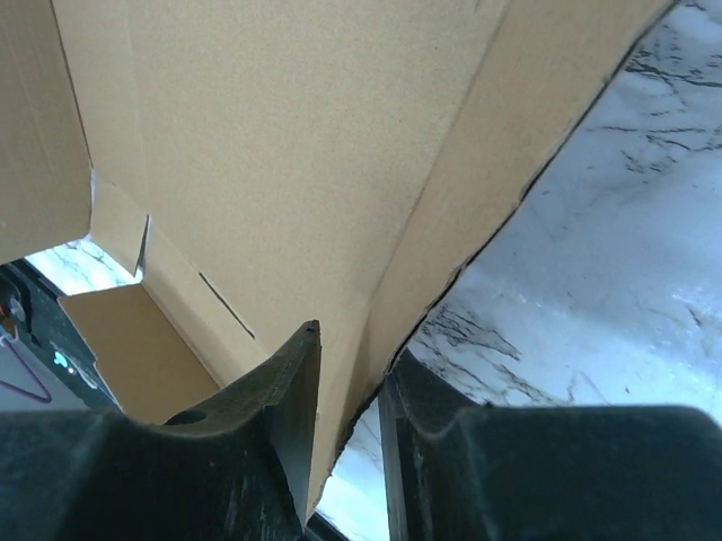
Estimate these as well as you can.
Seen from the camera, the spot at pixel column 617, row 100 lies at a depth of 5.5 inches.
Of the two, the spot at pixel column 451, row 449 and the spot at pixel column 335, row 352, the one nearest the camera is the spot at pixel column 451, row 449.
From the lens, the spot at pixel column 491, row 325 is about 7.5 inches away.
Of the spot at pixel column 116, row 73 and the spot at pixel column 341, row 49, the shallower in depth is the spot at pixel column 341, row 49.
